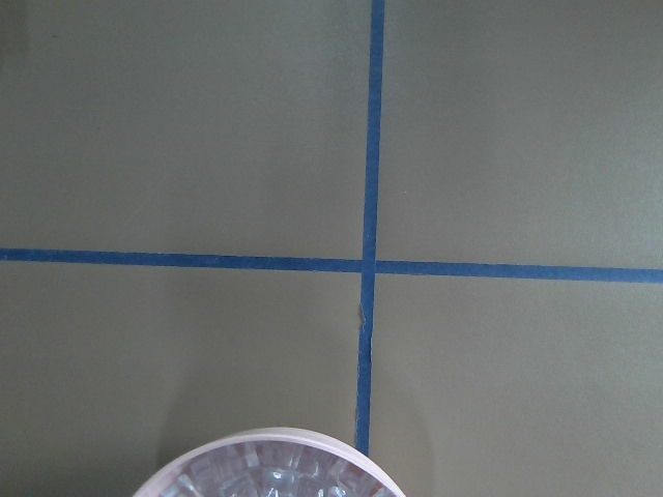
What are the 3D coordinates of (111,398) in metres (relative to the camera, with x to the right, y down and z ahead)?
(-0.171, 0.117, 0.371)

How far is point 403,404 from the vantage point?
1.172 ft

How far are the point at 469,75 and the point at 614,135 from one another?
4.63 inches

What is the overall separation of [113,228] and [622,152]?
39.5 cm

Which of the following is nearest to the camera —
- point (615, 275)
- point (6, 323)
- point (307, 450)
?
point (307, 450)

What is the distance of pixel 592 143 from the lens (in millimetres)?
360

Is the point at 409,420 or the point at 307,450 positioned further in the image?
the point at 409,420

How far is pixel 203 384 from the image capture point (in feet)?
1.205

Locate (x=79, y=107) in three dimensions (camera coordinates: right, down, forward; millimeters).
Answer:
(-205, -113, 386)

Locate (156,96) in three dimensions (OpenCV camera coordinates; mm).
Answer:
(-140, -120, 383)

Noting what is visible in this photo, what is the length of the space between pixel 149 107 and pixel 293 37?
127 mm

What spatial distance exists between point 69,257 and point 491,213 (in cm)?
33.0

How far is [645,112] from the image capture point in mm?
359

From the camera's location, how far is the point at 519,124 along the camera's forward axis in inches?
14.34

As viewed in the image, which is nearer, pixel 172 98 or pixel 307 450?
pixel 307 450

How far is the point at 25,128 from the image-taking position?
388mm

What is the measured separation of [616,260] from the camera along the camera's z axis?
0.355 metres

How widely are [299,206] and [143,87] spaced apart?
0.524ft

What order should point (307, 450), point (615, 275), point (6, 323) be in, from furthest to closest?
1. point (6, 323)
2. point (615, 275)
3. point (307, 450)

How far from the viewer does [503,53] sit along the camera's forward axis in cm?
36.8

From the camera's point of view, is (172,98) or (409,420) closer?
(409,420)

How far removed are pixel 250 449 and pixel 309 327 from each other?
98 mm

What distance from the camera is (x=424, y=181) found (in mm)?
366
